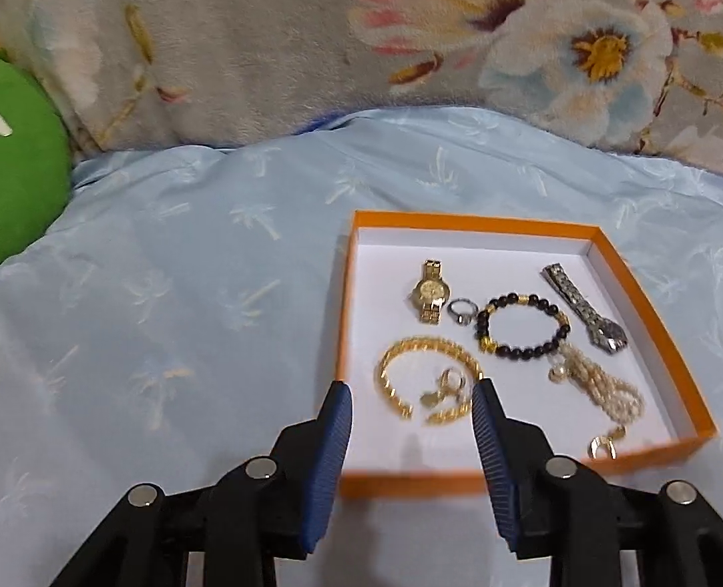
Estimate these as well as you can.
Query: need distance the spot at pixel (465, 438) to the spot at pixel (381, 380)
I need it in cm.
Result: 5.6 cm
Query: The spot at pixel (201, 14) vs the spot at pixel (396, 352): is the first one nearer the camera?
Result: No
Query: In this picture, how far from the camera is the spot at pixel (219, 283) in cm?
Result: 27.6 cm
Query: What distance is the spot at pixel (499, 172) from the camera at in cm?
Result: 34.4 cm
